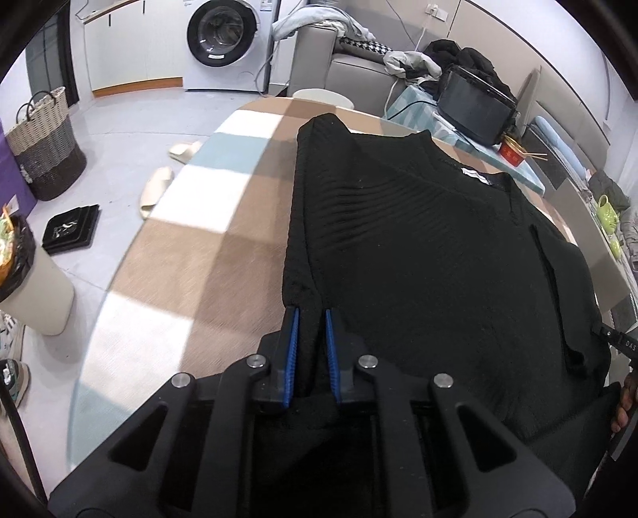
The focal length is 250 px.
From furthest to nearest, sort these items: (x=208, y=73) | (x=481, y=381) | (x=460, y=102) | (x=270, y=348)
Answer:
1. (x=208, y=73)
2. (x=460, y=102)
3. (x=481, y=381)
4. (x=270, y=348)

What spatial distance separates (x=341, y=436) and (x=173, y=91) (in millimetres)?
2110

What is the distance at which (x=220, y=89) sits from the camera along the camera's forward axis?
52.98 inches

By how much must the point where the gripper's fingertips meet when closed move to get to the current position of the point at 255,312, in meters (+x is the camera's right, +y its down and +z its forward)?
(-0.035, 0.004, 0.017)

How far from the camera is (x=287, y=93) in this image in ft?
3.93

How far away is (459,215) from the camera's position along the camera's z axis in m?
0.18

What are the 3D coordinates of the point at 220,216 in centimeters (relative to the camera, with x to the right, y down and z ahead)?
(-7.3, -2.8, 18.4)

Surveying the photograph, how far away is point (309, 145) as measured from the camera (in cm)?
16.9

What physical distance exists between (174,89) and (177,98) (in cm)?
24.3

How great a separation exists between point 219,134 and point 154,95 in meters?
1.85

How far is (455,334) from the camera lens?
119mm

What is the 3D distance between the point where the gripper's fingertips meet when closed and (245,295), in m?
0.05

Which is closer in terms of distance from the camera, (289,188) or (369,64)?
(289,188)

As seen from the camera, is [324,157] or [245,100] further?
[245,100]

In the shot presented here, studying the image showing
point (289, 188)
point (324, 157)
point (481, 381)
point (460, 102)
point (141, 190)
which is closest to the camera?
point (481, 381)

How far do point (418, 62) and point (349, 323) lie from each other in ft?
4.73

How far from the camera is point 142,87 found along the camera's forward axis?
1.31 metres

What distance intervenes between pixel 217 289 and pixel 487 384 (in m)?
0.18

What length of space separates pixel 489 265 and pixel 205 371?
8.43 inches

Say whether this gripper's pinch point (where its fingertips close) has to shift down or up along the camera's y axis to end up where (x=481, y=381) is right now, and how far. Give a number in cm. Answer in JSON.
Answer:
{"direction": "down", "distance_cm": 3.9}

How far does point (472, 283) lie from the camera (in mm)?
144

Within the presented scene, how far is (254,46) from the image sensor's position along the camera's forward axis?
107.9 centimetres

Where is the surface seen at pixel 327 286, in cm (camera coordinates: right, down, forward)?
(0.8, 1.8, 12.5)

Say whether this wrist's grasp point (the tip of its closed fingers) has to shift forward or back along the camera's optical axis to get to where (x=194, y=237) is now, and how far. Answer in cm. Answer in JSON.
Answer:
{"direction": "forward", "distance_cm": 3.8}

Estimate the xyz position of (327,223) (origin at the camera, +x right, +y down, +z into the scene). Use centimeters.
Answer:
(0.9, -1.7, 14.4)

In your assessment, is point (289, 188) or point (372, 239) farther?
point (289, 188)

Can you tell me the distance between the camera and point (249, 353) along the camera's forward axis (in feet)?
0.44
